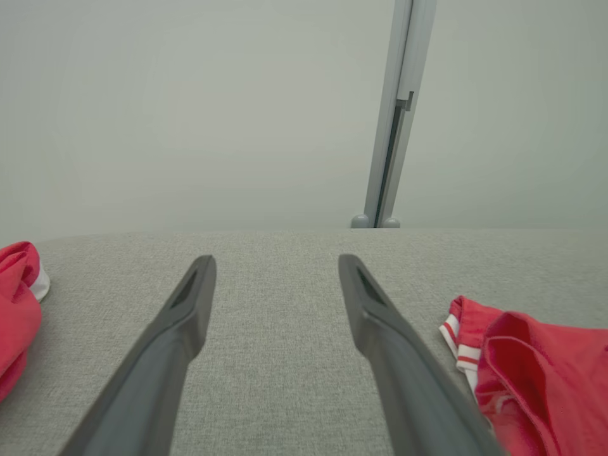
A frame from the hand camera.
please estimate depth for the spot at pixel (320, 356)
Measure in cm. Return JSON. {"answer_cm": 21.4}
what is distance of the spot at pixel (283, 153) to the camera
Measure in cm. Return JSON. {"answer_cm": 65.7}
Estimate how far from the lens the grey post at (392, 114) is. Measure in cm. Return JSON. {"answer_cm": 63.8}
